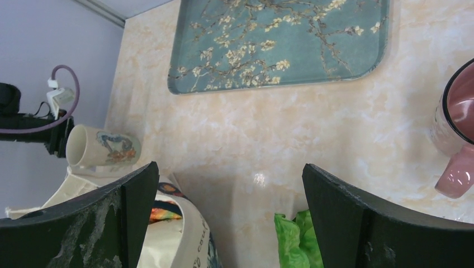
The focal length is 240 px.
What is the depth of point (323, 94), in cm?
38.0
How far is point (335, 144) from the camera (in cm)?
35.7
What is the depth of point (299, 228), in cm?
28.2
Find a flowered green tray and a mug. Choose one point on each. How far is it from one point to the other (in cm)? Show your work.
Flowered green tray: at (252, 43), depth: about 46.8 cm
Mug: at (451, 131), depth: about 19.8 cm
Gap across the image: about 23.0 cm
Depth gap = 46.8 - 19.8 = 27.0 cm
Distance = sqrt(gap across the image^2 + depth gap^2) = sqrt(23.0^2 + 27.0^2) = 35.5 cm
